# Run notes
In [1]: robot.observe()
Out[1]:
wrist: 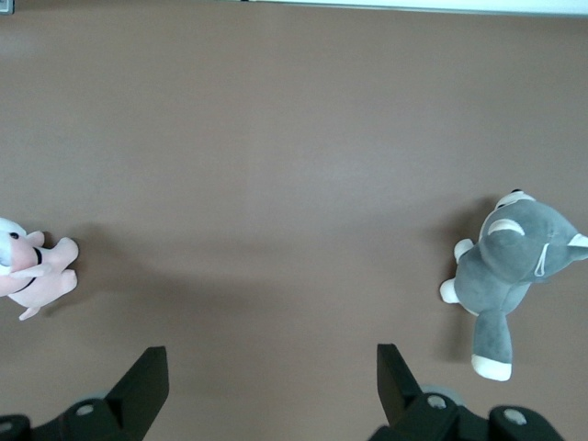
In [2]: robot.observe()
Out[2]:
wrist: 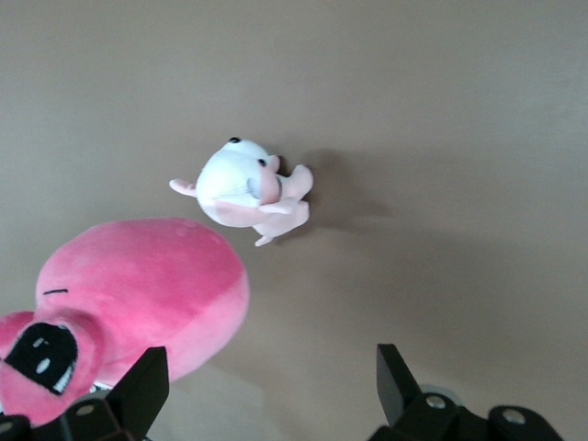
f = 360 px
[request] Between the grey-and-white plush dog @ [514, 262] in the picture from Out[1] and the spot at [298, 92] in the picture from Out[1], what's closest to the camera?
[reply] grey-and-white plush dog @ [514, 262] in the picture from Out[1]
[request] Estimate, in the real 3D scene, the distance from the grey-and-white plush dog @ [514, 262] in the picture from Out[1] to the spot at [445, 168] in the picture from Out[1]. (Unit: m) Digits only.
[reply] 0.199
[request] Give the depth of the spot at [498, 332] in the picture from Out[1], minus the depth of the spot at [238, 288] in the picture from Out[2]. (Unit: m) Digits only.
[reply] 0.218
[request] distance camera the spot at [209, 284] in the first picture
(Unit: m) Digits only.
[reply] 0.615
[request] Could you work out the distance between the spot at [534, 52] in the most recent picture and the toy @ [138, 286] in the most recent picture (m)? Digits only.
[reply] 0.459
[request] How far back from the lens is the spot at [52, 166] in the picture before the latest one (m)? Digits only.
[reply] 0.608
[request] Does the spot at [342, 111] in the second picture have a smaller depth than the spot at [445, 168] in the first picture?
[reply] Yes.
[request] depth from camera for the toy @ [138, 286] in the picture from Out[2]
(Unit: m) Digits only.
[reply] 0.243
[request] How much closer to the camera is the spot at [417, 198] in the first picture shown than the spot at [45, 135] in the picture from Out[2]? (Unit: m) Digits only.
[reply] 0.245
